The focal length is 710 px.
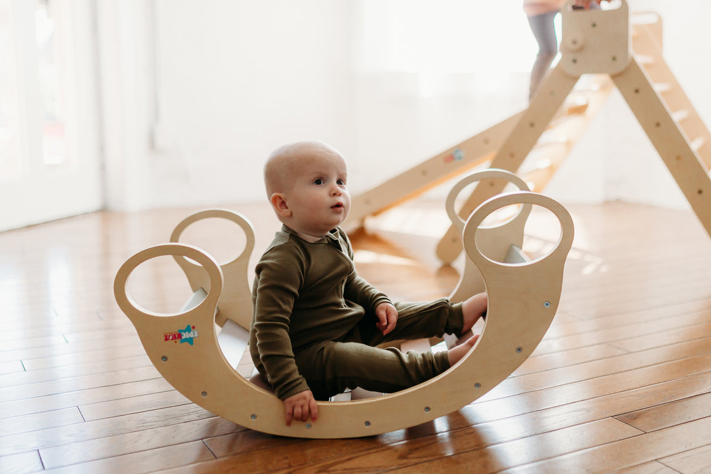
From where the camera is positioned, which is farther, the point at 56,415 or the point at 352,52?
the point at 352,52

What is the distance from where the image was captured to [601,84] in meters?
2.37

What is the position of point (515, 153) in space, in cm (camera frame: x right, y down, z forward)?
(46, -24, 203)

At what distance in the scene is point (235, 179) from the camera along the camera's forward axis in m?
3.59

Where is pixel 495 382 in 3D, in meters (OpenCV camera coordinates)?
(0.21, 0.21, 1.05)

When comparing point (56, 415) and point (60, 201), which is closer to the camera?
point (56, 415)

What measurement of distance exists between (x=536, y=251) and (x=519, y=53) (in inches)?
55.6

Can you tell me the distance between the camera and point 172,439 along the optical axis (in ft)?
3.49

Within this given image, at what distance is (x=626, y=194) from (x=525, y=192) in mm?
2962

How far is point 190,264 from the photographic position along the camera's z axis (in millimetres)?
1373

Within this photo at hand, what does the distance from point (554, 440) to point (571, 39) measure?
120 cm

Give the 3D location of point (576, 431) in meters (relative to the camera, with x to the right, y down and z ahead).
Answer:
(0.33, 0.29, 1.08)

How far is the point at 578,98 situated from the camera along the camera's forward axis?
2274 millimetres

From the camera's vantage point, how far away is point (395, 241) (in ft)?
8.52

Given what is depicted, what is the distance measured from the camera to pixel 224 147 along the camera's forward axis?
3550 millimetres

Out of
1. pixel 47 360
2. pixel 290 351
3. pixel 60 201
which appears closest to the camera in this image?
pixel 290 351

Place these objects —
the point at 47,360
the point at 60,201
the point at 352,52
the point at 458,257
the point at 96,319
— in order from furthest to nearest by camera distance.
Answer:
1. the point at 352,52
2. the point at 60,201
3. the point at 458,257
4. the point at 96,319
5. the point at 47,360

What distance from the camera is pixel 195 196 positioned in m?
3.53

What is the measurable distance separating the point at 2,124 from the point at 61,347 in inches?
64.0

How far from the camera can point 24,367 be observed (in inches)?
53.4

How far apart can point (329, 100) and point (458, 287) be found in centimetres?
244

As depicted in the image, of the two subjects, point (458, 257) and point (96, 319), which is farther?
point (458, 257)

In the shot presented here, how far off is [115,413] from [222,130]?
2.53m
